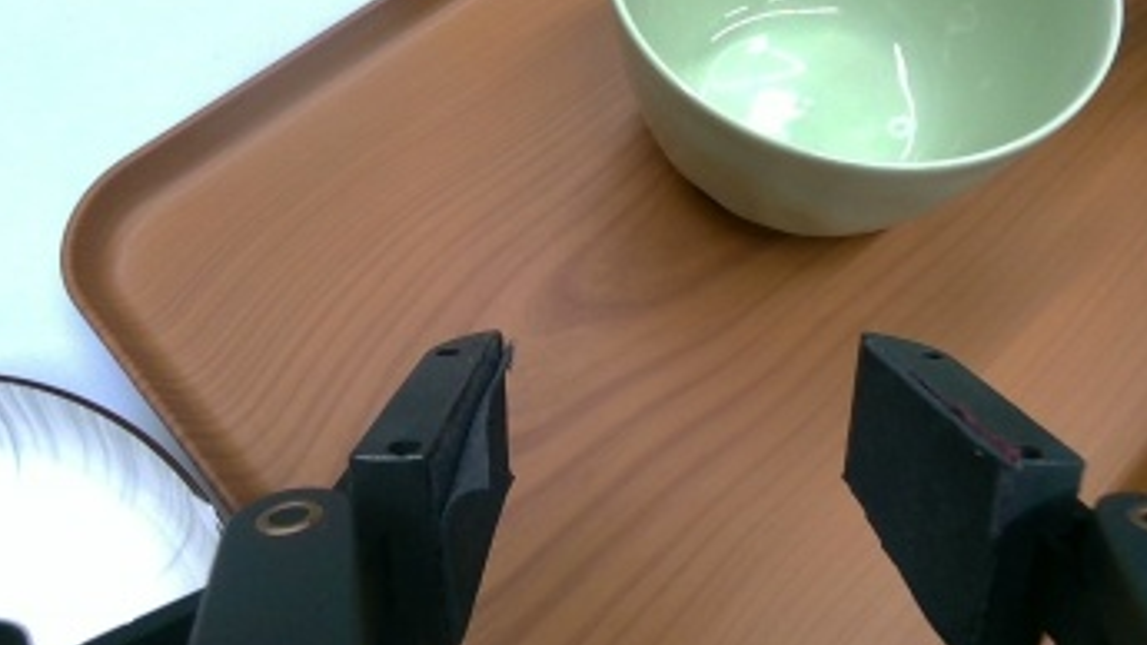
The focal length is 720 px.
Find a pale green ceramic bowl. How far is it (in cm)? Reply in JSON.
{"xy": [852, 78], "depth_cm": 22.5}
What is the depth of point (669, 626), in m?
0.18
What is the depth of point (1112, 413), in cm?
20.0
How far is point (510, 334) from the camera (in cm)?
20.3
